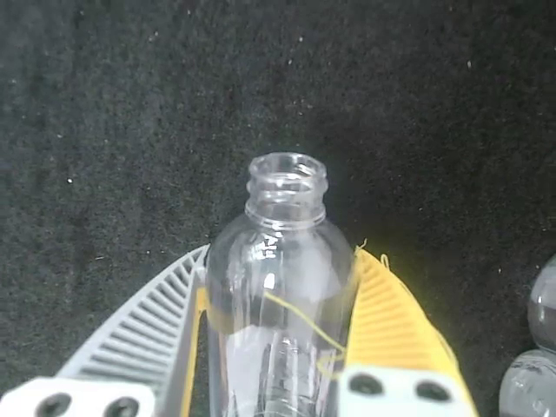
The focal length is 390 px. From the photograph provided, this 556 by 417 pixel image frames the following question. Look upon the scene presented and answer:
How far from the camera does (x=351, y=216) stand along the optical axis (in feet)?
0.440

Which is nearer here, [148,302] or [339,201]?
[148,302]

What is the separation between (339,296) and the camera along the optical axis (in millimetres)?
104

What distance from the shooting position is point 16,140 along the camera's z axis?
125 millimetres

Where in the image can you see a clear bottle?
(280,304)

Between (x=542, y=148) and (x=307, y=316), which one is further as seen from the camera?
(x=542, y=148)

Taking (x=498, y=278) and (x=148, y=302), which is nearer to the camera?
(x=148, y=302)

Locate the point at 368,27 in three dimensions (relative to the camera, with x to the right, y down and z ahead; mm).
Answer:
(29, -51, 115)

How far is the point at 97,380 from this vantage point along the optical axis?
77 millimetres

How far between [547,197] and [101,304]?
15.9 centimetres

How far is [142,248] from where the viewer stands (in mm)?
137

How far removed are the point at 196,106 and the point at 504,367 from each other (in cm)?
15.2

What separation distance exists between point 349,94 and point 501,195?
62 mm

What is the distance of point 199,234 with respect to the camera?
0.444ft

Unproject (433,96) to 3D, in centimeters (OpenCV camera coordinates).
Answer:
(5.1, -3.3, 12.2)

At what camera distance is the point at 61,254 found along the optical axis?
138mm

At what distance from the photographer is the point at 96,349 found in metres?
0.084

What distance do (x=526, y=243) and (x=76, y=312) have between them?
0.531ft
